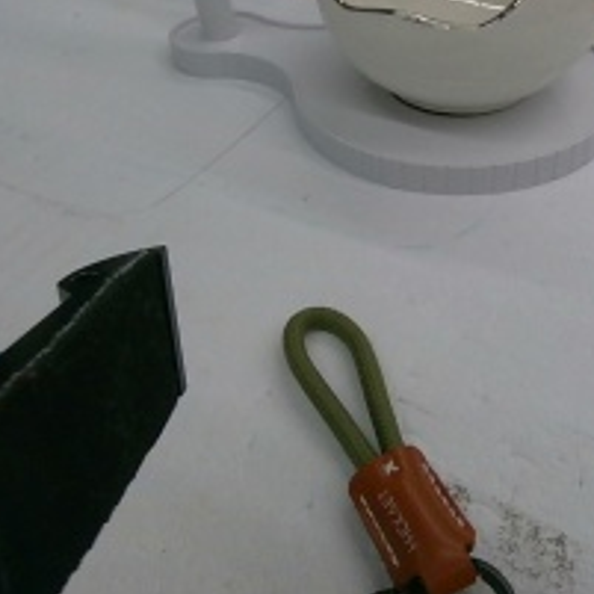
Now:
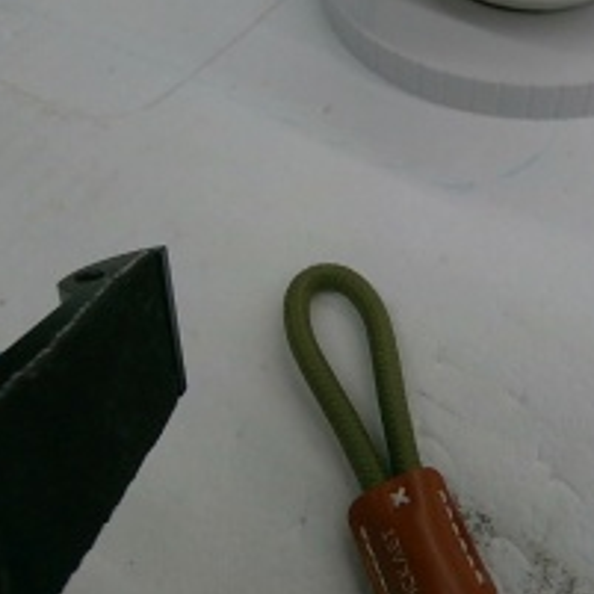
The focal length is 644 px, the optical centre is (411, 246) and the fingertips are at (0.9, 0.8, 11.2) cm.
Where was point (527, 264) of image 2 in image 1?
[478, 299]
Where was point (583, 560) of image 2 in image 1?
[544, 512]
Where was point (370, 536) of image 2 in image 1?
[369, 501]
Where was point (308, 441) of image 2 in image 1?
[310, 445]
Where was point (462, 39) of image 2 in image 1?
[412, 138]
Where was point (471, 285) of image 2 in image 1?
[434, 317]
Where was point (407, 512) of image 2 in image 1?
[397, 477]
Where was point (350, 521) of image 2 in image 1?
[350, 493]
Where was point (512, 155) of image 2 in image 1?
[459, 221]
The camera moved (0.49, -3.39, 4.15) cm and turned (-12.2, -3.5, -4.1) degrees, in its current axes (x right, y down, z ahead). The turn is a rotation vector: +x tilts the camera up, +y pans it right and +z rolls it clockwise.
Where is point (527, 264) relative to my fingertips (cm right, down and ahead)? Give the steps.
Match in image 1: (478, 299)
Lens distortion: small
Without the rotation = (478, 299) rotated by (12.2, 3.5, 4.1) degrees = (520, 167)
Shift in y = 167 − 264 = -97 px
Pixels from centre = 167 − 246 = -79 px
Depth = (focal length × move down − pixels from centre × move ahead) / shift = (644 × (-3.39) − (-79) × 4.15) / (-97) = (-2183.16 − (-327.85)) / (-97) = -1855.31 / (-97) = 19.1 cm
Right of the camera = (x − centre x) × depth / focal length = (527 − 411) × 19.1 / 644 = 3.4 cm
Down from the camera = (y − centre y) × depth / focal length = (264 − 246) × 19.1 / 644 = 0.5 cm
From the fingertips = (right, down, depth) − fingertips = (3.4, 0.5, 19.1) − (0.9, 0.8, 11.2) = (2.5, -0.3, 7.9) cm
If I closed now, would that point be between the fingertips? no
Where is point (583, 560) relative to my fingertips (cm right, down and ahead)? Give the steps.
Match in image 1: (544, 512)
Lens distortion: small
Without the rotation = (544, 512) rotated by (12.2, 3.5, 4.1) degrees = (562, 374)
Shift in y = 374 − 560 = -186 px
Pixels from centre = 374 − 246 = 128 px
Depth = (focal length × move down − pixels from centre × move ahead) / shift = (644 × (-3.39) − 128 × 4.15) / (-186) = (-2183.16 − 531.2) / (-186) = -2714.36 / (-186) = 14.6 cm
Right of the camera = (x − centre x) × depth / focal length = (583 − 411) × 14.6 / 644 = 3.9 cm
Down from the camera = (y − centre y) × depth / focal length = (560 − 246) × 14.6 / 644 = 7.1 cm
From the fingertips = (right, down, depth) − fingertips = (3.9, 7.1, 14.6) − (0.9, 0.8, 11.2) = (3.0, 6.3, 3.4) cm
If I closed now, would that point be between the fingertips? no
